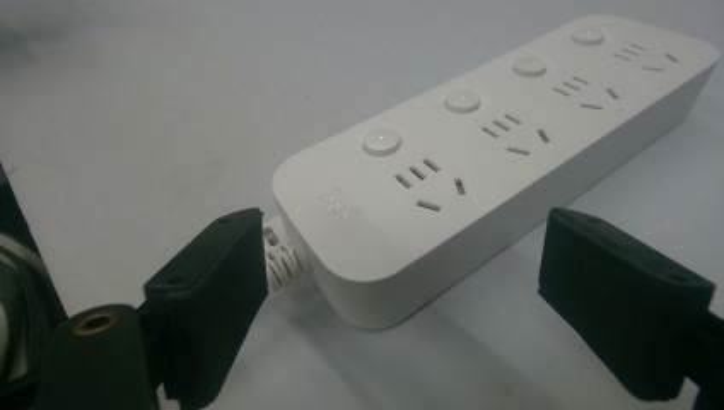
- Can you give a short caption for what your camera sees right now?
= A white power strip lies between the dark jaws of a gripper.
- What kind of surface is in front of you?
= It's a plain, flat, pale grey or whitish surface.
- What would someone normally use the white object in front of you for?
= It's used to plug in several electrical devices from a single power source.
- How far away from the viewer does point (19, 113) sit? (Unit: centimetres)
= 25.1
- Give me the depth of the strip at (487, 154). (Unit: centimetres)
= 13.3
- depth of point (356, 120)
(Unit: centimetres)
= 20.9
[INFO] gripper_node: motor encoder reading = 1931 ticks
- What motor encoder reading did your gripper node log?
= 1931 ticks
